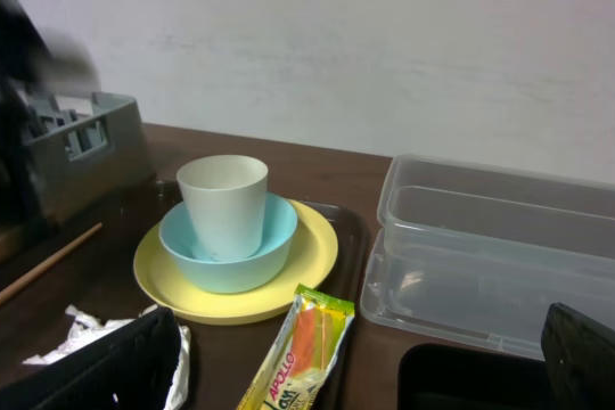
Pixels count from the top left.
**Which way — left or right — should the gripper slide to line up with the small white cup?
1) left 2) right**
1

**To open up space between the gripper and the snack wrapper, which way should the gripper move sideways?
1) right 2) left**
1

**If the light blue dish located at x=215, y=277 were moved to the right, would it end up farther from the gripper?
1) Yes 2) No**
2

